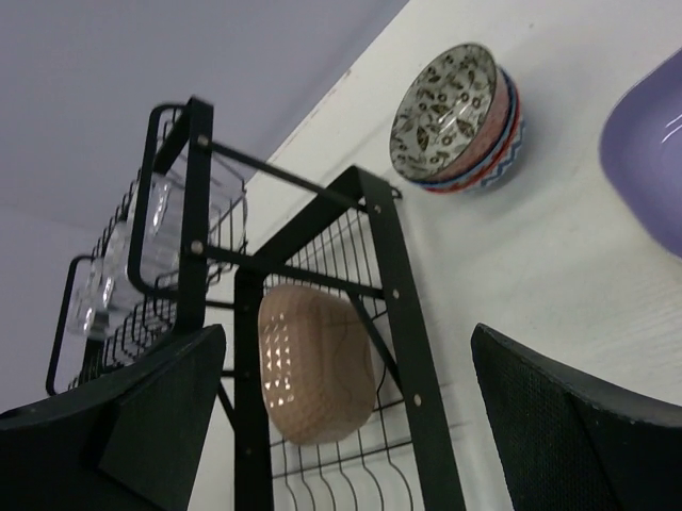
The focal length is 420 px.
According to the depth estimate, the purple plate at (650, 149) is 277 millimeters from the camera.
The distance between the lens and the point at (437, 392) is 350 millimeters.
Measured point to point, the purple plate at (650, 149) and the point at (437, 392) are 236 millimeters apart.
